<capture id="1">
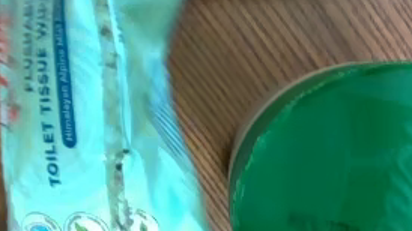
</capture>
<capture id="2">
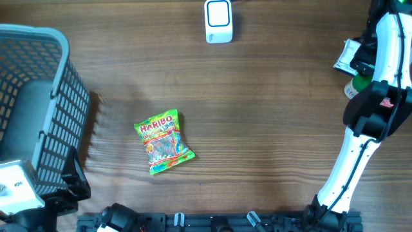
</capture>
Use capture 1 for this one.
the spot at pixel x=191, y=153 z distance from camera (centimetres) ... 19.5
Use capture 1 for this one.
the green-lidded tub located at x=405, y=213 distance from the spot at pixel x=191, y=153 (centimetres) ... 10.3
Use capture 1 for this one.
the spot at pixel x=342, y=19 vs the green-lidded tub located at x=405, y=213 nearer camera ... green-lidded tub located at x=405, y=213
